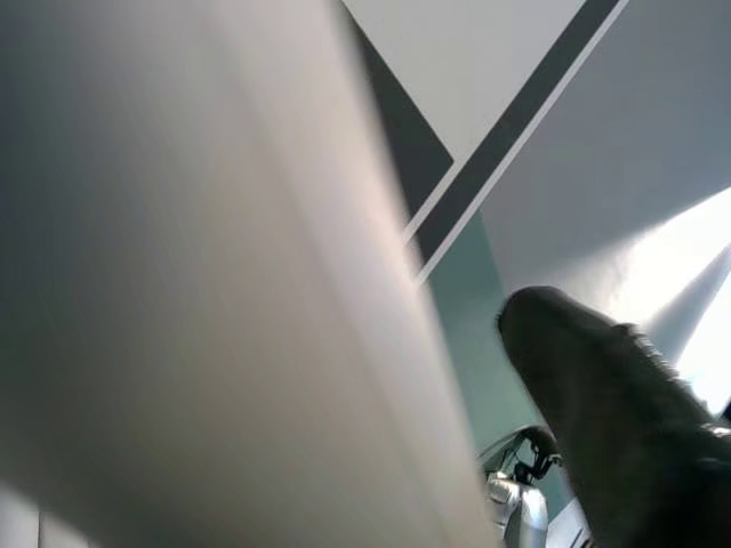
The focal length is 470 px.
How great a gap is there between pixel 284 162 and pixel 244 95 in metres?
0.013

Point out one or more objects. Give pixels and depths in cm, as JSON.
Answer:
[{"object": "leg", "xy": [206, 285], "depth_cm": 7.0}]

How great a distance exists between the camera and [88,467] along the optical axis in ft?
0.354

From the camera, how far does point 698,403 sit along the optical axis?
66mm

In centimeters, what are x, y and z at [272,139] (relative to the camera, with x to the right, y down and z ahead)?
(-1.6, -2.2, 7.7)

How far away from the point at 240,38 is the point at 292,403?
0.062 m

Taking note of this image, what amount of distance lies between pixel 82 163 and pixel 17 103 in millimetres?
14

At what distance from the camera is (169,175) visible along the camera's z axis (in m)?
0.070

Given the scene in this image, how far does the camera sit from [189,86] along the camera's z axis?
0.074 metres

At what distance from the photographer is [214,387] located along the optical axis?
3.15 inches

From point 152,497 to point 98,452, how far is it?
0.61 inches

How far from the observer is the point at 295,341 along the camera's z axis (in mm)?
72

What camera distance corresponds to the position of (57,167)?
0.071m

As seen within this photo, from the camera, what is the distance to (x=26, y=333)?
71 millimetres

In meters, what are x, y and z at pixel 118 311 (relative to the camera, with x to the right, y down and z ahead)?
(-0.038, 0.006, 0.070)
